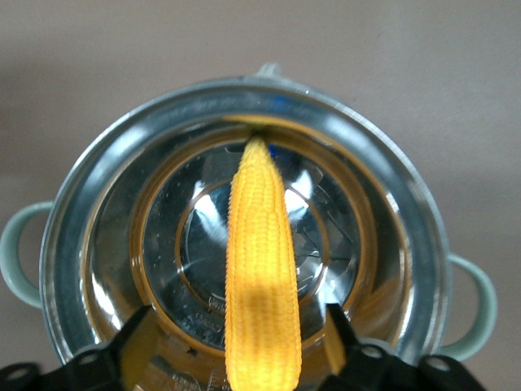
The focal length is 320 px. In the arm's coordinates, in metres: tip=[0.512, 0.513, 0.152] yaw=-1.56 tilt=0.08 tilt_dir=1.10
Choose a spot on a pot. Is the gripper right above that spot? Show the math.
Pot: pixel (136, 235)
Where the gripper would land: (243, 307)
Error right in the picture ≈ -0.089 m
Error up in the picture ≈ 0.025 m
Picture right, in the arm's axes = (cos(yaw), sin(yaw)) = (cos(-1.56), sin(-1.56)) = (0.011, -1.000)
Picture up, in the arm's axes = (-sin(yaw), cos(yaw)) = (1.000, 0.011)
Move = error right × picture right + error up × picture up = -0.089 × (0.011, -1.000) + 0.025 × (1.000, 0.011) = (0.024, 0.089) m
New position = tip + move = (0.512, 0.513) + (0.024, 0.089) = (0.536, 0.602) m
Length of the move = √(0.024² + 0.089²) = 0.092 m
Lined up (within 0.02 m)? 0.092 ≥ 0.02, so no
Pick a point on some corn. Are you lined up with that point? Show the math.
Corn: pixel (263, 348)
Where the gripper would land: (243, 307)
Error right in the picture ≈ 0.011 m
Error up in the picture ≈ -0.020 m
Picture right, in the arm's axes = (cos(yaw), sin(yaw)) = (cos(-1.56), sin(-1.56)) = (0.011, -1.000)
Picture up, in the arm's axes = (-sin(yaw), cos(yaw)) = (1.000, 0.011)
Move = error right × picture right + error up × picture up = 0.011 × (0.011, -1.000) + (-0.020) × (1.000, 0.011) = (-0.020, -0.011) m
New position = tip + move = (0.512, 0.513) + (-0.020, -0.011) = (0.492, 0.502) m
Length of the move = √((-0.020)² + (-0.011)²) = 0.023 m
Lined up (within 0.02 m)? 0.023 ≥ 0.02, so no
